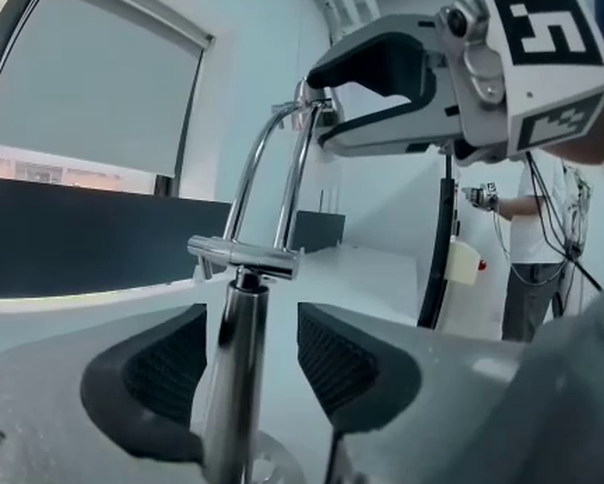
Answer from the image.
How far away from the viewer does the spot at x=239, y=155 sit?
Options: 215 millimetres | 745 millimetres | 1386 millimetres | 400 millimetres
745 millimetres
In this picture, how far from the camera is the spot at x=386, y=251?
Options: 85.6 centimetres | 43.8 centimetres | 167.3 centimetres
167.3 centimetres
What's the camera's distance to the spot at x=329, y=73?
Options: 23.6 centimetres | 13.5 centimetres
13.5 centimetres
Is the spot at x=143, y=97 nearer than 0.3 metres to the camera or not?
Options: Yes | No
No
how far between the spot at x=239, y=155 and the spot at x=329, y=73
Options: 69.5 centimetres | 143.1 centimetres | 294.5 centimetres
69.5 centimetres
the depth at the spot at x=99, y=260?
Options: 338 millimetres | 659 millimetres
338 millimetres
